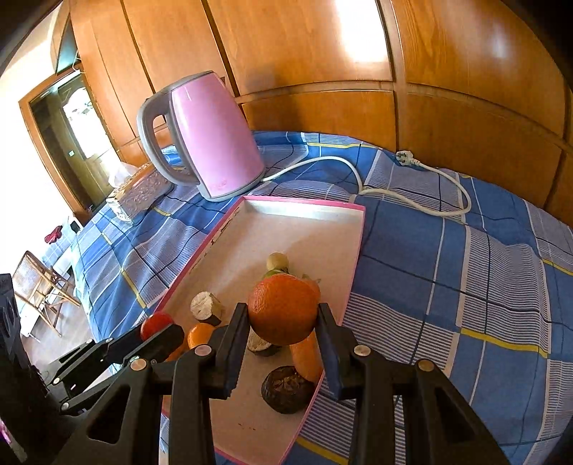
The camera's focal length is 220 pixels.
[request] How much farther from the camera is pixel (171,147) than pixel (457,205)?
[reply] around 0.447 m
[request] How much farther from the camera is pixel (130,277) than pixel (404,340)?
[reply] around 0.145 m
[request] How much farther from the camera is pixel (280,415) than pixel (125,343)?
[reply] around 0.021 m
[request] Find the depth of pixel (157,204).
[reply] around 0.505 m
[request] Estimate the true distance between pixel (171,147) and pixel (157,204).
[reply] around 0.355 m
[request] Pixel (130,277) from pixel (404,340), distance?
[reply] around 0.409 m
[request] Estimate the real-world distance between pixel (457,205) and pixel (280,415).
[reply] around 0.365 m
